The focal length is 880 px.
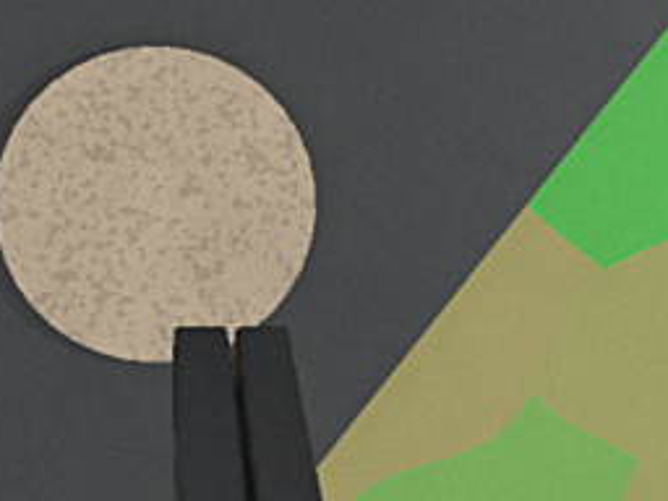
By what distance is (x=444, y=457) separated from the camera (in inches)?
12.63

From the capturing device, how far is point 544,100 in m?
0.295

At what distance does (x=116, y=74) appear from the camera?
0.261 meters

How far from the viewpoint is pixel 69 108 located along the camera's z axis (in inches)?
10.25

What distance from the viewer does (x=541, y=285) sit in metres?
0.312

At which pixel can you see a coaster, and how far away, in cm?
(152, 202), 27.3 cm

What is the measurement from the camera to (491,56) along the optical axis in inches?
11.33
